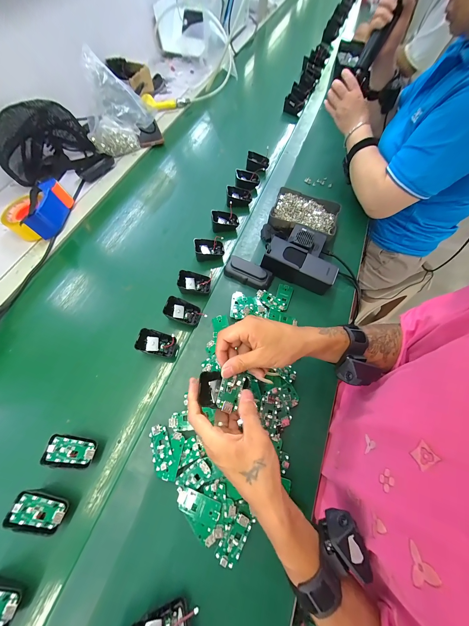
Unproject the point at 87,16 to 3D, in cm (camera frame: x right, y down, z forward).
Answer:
(-52.8, -106.3, 81.9)

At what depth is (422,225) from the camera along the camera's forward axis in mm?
600

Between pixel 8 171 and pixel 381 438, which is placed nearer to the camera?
pixel 381 438

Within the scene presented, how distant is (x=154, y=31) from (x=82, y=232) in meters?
0.989

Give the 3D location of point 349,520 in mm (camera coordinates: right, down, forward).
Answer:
(122, 220, 242)

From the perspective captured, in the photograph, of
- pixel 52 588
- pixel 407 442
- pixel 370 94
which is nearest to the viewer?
pixel 407 442

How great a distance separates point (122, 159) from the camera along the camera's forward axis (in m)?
0.709

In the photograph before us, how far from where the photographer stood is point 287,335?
0.291 m

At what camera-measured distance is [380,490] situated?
0.235 metres

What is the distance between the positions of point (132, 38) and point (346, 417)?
146.5cm

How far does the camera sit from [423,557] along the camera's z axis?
7.05 inches

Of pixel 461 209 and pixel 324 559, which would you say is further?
pixel 461 209

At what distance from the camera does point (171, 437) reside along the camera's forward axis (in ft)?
1.224

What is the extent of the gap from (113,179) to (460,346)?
2.838ft

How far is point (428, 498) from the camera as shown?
0.623 ft

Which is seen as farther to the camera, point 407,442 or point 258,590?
point 258,590

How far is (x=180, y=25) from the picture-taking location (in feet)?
3.164

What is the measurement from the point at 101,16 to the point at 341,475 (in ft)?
5.040

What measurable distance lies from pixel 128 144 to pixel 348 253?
730 millimetres

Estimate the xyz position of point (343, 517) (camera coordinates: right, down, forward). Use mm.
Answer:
(117, 220, 245)

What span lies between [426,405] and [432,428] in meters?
0.021

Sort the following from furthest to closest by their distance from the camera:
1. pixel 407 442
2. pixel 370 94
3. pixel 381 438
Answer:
pixel 370 94 > pixel 381 438 > pixel 407 442

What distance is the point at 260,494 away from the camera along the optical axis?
232 millimetres
